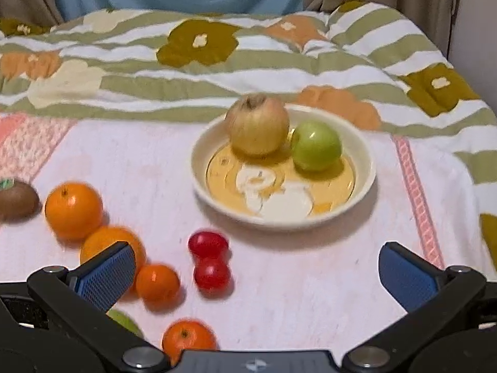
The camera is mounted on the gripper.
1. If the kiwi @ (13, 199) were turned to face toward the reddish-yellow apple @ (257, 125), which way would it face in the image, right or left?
Right
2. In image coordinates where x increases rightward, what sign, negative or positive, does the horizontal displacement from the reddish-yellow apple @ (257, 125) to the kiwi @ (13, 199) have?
Negative
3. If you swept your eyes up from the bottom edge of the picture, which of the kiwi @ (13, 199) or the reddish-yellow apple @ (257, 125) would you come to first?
The kiwi
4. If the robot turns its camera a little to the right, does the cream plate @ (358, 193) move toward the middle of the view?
Yes
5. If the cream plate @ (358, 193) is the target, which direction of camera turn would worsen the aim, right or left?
Left
